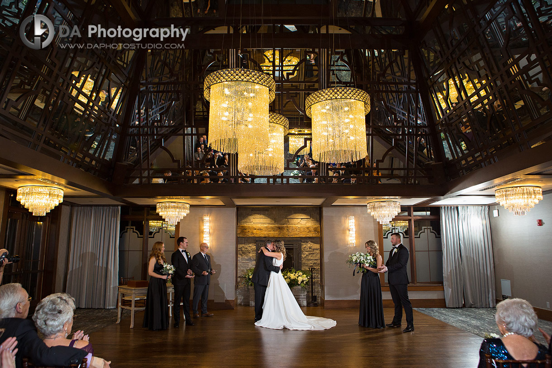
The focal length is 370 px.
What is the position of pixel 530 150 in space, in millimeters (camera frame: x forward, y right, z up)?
(5090, 3463, 449)

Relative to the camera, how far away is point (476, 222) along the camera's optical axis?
31.4 feet

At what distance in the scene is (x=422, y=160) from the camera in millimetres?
9164

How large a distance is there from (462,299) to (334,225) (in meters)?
3.63

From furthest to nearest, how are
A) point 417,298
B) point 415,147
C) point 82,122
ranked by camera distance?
point 417,298
point 415,147
point 82,122

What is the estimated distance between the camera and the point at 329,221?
952 centimetres

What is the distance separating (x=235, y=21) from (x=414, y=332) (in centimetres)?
675

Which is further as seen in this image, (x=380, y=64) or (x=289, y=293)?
(x=380, y=64)

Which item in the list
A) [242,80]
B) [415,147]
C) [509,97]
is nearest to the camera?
[242,80]

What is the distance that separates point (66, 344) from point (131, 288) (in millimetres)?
5013

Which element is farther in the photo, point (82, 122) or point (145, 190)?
point (145, 190)

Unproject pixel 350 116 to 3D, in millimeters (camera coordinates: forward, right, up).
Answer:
(4609, 923, 836)

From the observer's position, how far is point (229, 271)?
926 centimetres

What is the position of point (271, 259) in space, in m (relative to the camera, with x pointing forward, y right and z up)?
(7.30, -0.09, -1.47)

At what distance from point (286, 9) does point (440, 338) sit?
21.6 feet

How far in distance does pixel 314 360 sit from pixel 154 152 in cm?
694

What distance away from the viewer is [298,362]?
479 cm

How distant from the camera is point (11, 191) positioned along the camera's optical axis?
7.50 meters

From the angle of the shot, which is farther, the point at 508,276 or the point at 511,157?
the point at 508,276

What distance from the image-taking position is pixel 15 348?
7.43ft

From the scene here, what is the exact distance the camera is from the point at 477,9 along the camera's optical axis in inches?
216

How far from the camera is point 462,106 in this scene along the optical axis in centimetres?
645

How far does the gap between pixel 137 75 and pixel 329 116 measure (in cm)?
470
